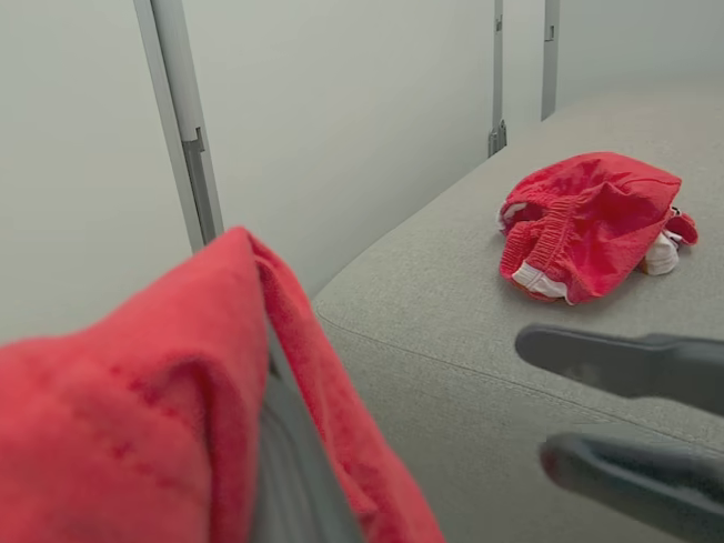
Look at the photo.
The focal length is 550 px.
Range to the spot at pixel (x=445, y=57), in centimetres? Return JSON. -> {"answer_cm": 133.0}
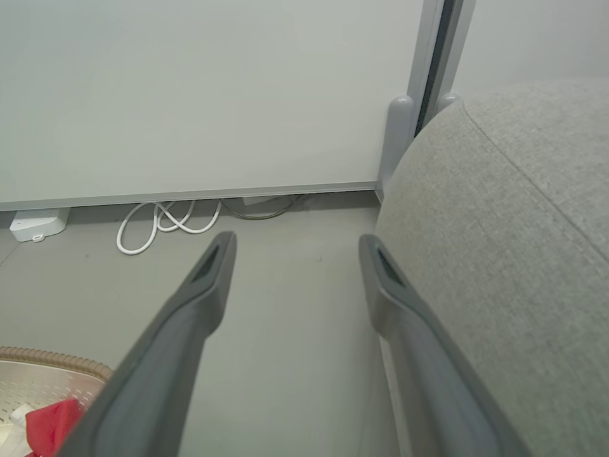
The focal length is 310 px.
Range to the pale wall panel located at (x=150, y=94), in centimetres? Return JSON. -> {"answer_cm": 45.8}
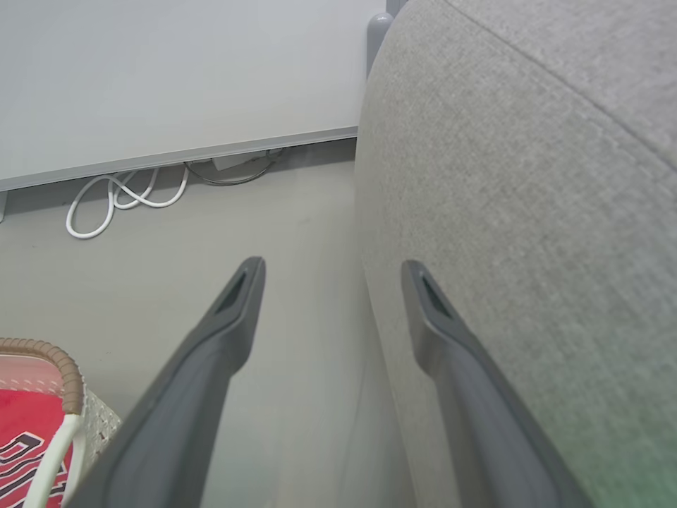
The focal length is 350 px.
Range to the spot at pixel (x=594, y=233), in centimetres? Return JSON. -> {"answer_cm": 8.4}
